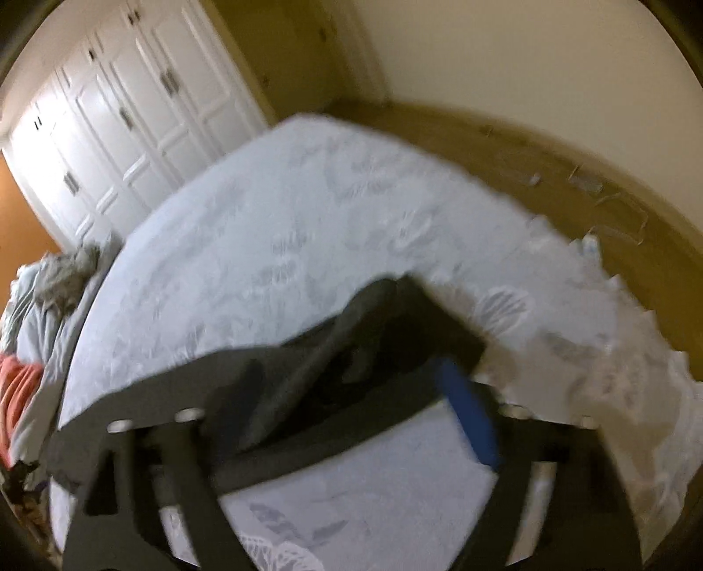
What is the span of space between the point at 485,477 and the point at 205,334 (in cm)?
31.9

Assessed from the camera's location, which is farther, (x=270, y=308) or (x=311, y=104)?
(x=311, y=104)

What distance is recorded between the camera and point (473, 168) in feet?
3.553

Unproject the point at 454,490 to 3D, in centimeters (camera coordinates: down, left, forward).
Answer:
(12.1, -6.1, 11.7)

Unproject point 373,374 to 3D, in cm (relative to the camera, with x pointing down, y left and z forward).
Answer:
(6.1, -1.6, 18.2)

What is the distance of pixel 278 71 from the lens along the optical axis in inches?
105.68

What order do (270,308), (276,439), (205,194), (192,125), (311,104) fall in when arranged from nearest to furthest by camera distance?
(276,439), (270,308), (205,194), (192,125), (311,104)

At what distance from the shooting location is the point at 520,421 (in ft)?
0.218

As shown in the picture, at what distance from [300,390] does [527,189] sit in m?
1.104

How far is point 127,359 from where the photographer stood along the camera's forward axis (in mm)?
347

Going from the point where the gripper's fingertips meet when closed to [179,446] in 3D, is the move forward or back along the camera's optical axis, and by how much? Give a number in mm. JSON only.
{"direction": "back", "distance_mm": 76}

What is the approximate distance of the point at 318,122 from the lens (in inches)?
32.83

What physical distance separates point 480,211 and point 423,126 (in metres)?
1.722

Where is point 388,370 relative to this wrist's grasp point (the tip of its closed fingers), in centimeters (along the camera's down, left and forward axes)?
(2.2, -2.5, 5.1)

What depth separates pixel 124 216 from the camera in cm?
162.1

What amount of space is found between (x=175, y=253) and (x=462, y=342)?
626mm

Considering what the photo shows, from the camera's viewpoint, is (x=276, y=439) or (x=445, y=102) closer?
(x=276, y=439)

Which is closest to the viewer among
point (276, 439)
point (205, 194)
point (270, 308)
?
point (276, 439)

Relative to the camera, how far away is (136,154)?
1382 millimetres

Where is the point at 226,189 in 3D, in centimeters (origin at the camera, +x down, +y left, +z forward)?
(-28.0, 36.0, 68.9)

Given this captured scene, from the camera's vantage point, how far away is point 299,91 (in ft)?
9.772

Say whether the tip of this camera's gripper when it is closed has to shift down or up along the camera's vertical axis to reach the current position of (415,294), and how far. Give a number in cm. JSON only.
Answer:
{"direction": "up", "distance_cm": 3.0}

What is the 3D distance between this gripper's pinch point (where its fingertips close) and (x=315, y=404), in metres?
0.071

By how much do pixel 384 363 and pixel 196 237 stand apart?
1.762 feet

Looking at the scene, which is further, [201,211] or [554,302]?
[201,211]

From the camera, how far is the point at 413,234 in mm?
272

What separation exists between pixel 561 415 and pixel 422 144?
162.0cm
